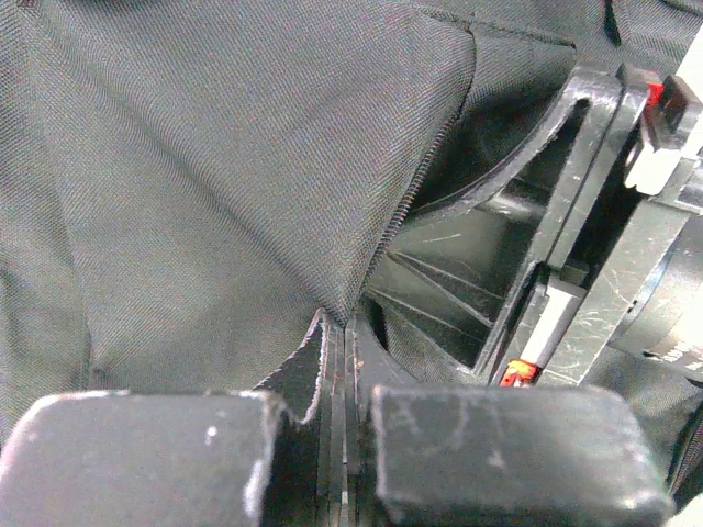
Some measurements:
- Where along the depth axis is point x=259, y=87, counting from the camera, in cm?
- 13.5 cm
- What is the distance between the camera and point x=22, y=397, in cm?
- 17.9 cm
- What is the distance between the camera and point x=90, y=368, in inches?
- 7.3 in
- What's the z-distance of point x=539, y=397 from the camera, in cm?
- 3.4 cm
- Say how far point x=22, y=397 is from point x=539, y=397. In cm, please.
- 21.6 cm
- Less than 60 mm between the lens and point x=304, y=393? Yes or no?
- No
